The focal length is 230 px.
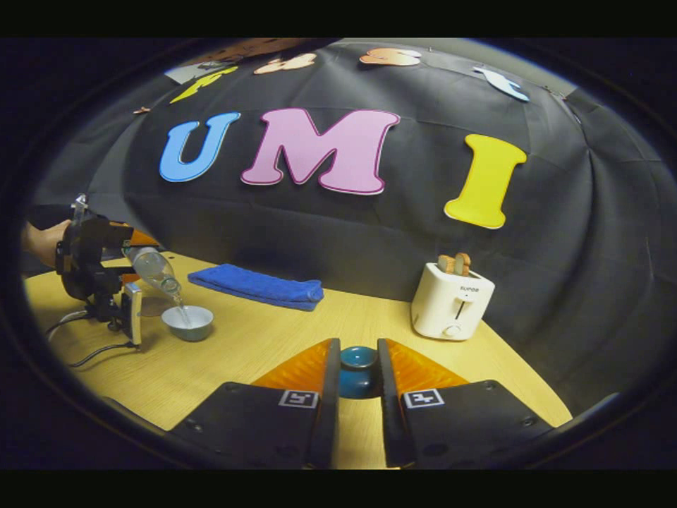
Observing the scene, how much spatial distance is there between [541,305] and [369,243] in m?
0.58

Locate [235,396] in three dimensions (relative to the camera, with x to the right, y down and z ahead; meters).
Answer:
(-0.041, 0.061, 0.063)

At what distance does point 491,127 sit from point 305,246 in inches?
26.58

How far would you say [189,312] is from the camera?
31.6cm

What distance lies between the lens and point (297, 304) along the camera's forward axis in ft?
1.64

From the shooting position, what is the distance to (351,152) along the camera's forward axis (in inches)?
20.57

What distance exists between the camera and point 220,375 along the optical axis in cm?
21.8

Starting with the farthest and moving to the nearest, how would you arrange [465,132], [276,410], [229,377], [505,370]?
[465,132], [505,370], [229,377], [276,410]

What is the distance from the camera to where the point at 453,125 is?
459 mm

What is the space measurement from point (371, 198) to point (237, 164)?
1.353ft

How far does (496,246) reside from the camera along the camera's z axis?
479 mm

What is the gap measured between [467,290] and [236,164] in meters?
0.69

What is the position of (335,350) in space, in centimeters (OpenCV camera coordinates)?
(-0.3, 6.6, 12.5)

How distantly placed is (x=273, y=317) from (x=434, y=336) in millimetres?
326

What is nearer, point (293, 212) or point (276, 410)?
point (276, 410)

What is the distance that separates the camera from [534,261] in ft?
1.47

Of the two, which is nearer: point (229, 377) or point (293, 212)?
point (229, 377)

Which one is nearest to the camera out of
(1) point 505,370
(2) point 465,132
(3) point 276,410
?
(3) point 276,410

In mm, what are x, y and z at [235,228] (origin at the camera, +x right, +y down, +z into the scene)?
(-316, -90, 632)

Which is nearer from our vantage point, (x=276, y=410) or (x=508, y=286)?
(x=276, y=410)

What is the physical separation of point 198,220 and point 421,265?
0.71m

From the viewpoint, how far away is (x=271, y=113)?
533mm

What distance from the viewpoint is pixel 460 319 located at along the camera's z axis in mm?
352
